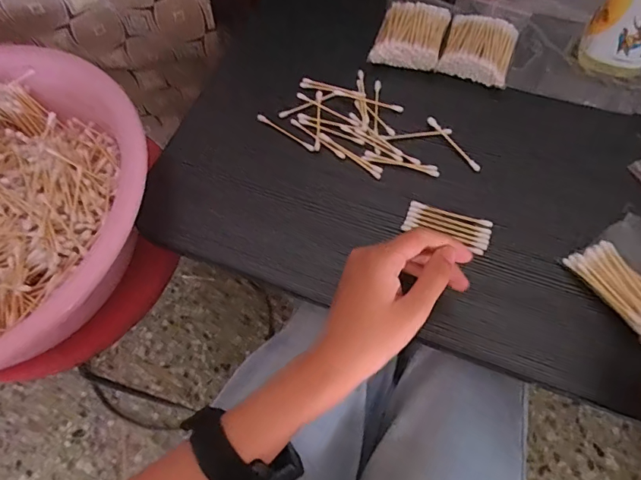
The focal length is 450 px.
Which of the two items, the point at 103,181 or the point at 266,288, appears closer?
the point at 103,181

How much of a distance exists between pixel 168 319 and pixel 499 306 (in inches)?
28.00

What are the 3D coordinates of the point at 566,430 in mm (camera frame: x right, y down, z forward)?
(415, 321, 757)

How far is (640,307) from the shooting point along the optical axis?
327 millimetres

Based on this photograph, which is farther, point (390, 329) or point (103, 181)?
point (103, 181)

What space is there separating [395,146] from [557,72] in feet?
0.593

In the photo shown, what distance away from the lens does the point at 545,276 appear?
35.8cm

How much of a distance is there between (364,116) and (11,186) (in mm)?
336

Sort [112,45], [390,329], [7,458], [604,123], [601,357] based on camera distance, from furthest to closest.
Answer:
[7,458], [112,45], [604,123], [601,357], [390,329]

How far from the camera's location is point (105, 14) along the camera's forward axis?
0.563 metres

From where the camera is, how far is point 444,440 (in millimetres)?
342

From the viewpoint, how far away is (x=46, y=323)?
32.3 centimetres

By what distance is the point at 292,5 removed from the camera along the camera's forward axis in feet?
3.485

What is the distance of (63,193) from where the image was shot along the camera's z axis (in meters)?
0.409

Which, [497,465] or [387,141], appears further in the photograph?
[387,141]

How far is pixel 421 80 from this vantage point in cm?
45.5

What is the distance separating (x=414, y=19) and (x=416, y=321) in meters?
0.328

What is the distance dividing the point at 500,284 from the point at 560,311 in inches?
1.88

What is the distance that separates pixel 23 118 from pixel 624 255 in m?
0.564

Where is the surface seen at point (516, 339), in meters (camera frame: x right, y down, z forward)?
(0.152, 0.077, 0.349)

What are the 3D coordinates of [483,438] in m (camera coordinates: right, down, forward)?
(0.123, 0.150, 0.339)

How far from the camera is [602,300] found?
34.2 centimetres

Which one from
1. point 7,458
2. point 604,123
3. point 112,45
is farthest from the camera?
point 7,458
